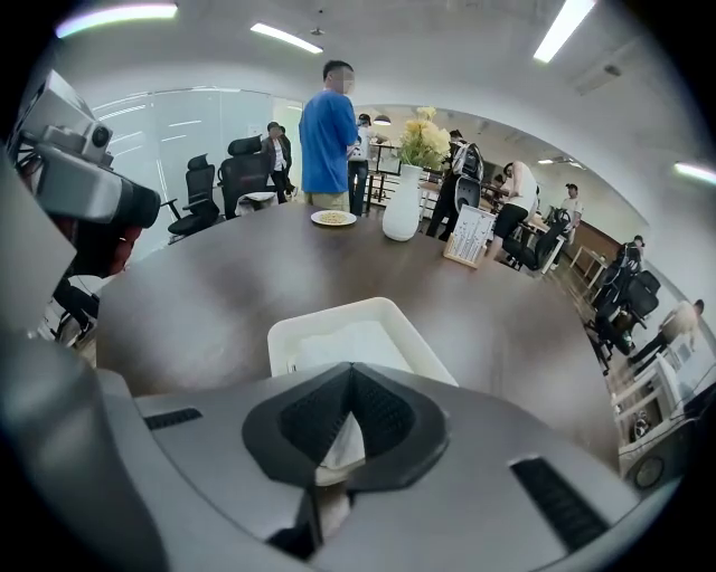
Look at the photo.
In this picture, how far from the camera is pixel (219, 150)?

198.0 cm.

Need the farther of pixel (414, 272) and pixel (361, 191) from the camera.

Pixel (361, 191).

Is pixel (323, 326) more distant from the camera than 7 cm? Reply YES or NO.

YES.

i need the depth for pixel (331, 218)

53.7 cm.

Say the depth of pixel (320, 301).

26.3 cm.

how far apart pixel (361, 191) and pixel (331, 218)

223.9 cm.

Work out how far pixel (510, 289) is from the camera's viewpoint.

33.8 cm.

